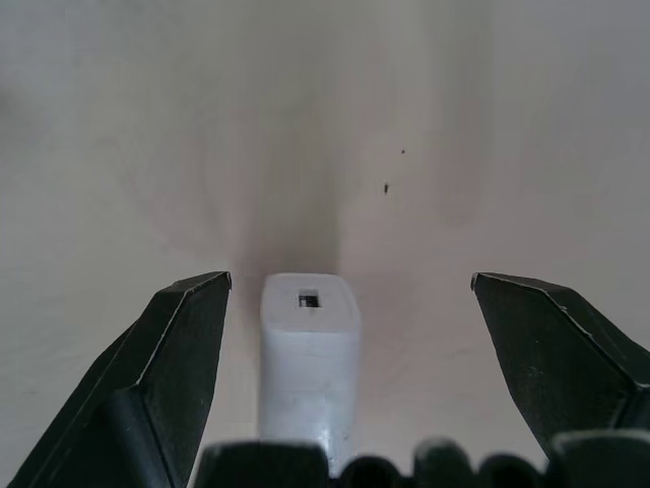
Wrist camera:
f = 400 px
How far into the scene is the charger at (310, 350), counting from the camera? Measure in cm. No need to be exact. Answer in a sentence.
From the lens, the charger at (310, 350) is about 10 cm away.

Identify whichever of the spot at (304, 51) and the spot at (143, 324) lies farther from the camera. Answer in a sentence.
Between the spot at (304, 51) and the spot at (143, 324), the one lying at greater depth is the spot at (304, 51).

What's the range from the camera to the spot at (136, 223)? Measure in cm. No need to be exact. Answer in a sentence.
The spot at (136, 223) appears at a camera distance of 12 cm.

